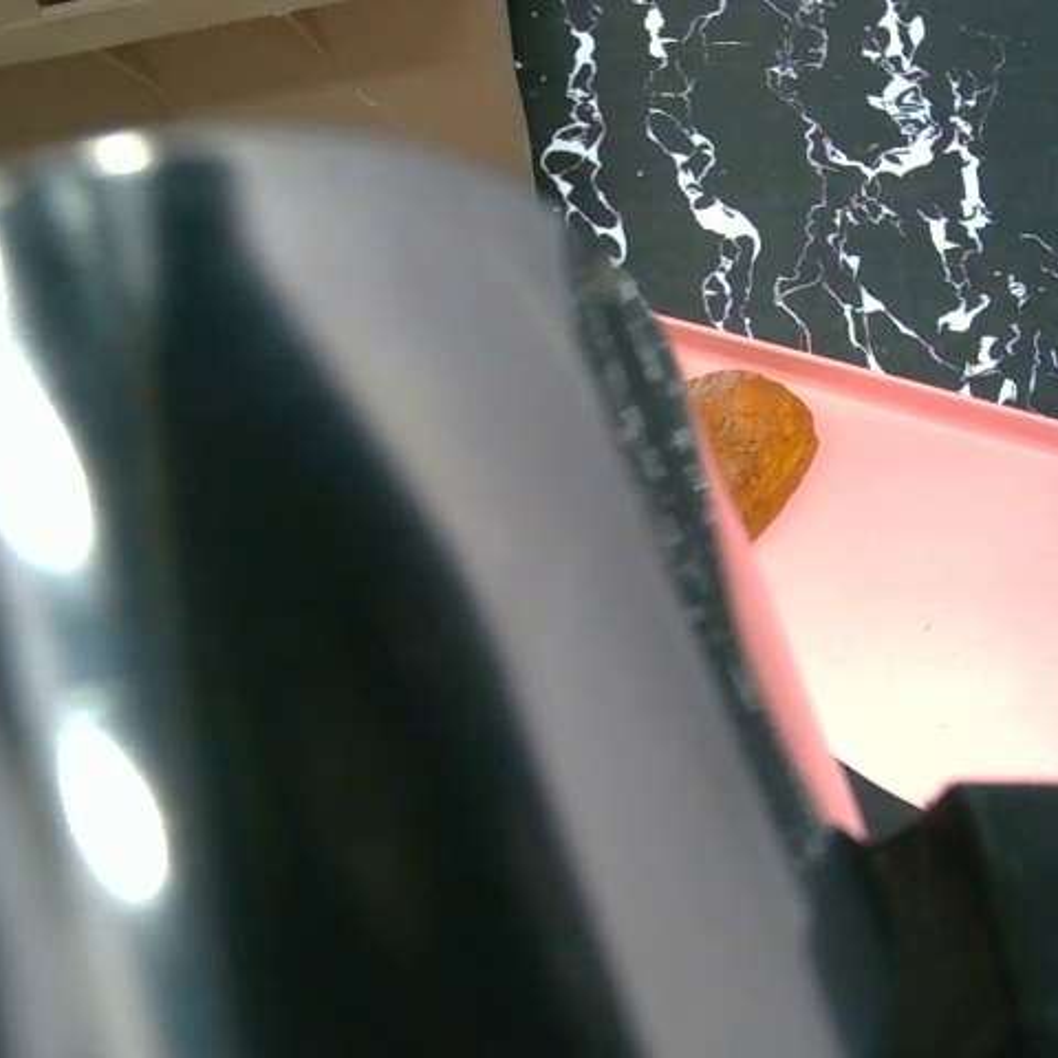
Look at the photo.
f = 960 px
Operator: Give me the depth of the brown pastry located at (x=752, y=417).
[1] 7 in
[2] 13 in
Robot: 2
Operator: What is the depth value of the pink tray?
[1] 13 in
[2] 28 in
[3] 19 in
[4] 9 in
Robot: 1
Operator: is the brown pastry located at (x=752, y=417) thinner than 2 in across
[1] Yes
[2] No
Robot: 1
Operator: Not the pixel distance, the real one: how far is the pink tray located at (x=992, y=552) from the brown pastry located at (x=752, y=417)?
[1] 4 in
[2] 6 in
Robot: 1
